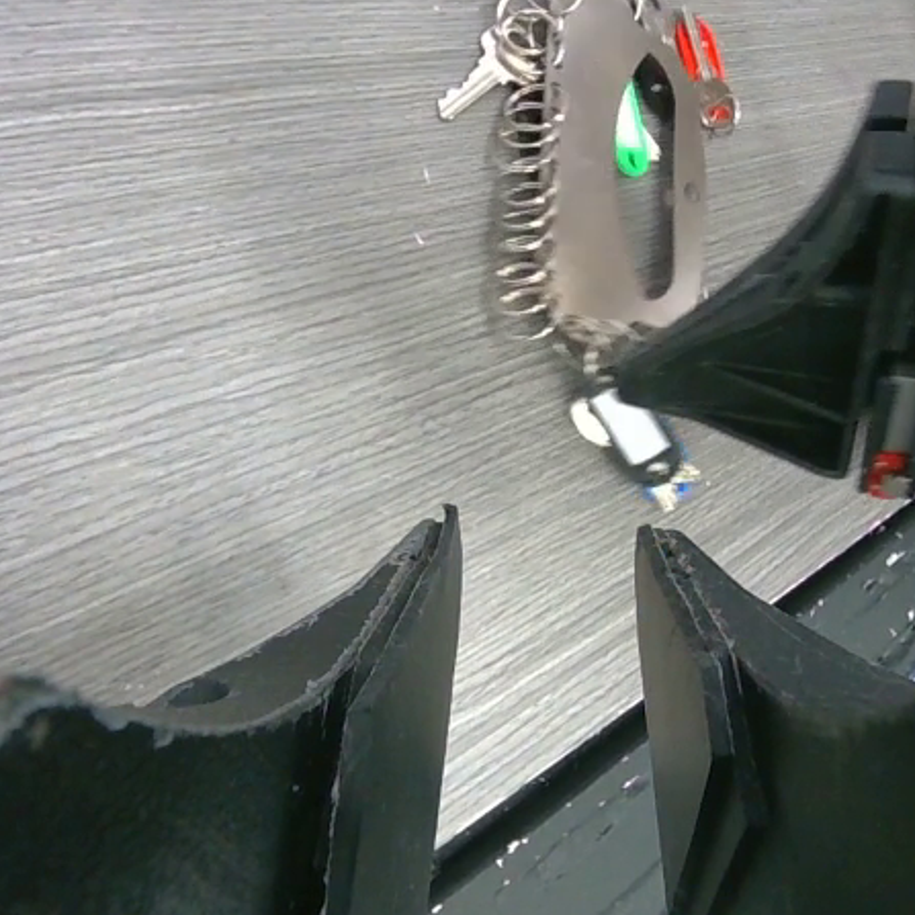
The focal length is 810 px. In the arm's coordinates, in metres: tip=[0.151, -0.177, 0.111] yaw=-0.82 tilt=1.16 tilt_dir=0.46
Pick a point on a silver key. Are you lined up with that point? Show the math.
Silver key: pixel (498, 68)
Going straight down, the gripper lands at: (355, 566)
Gap right in the picture ≈ 0.041 m
Gap up in the picture ≈ 0.177 m
Picture right, in the arm's axes = (cos(yaw), sin(yaw)) = (cos(-0.82), sin(-0.82)) = (0.682, -0.731)
Picture up, in the arm's axes = (-sin(yaw), cos(yaw)) = (0.731, 0.682)
Move = gap right · picture right + gap up · picture up = 0.041 · (0.682, -0.731) + 0.177 · (0.731, 0.682) = (0.157, 0.091) m
Target = tip + move = (0.151, -0.177) + (0.157, 0.091) = (0.308, -0.086) m
Length of the move = √(0.157² + 0.091²) = 0.181 m
Lined up (within 0.02 m)? 0.181 ≥ 0.02, so no
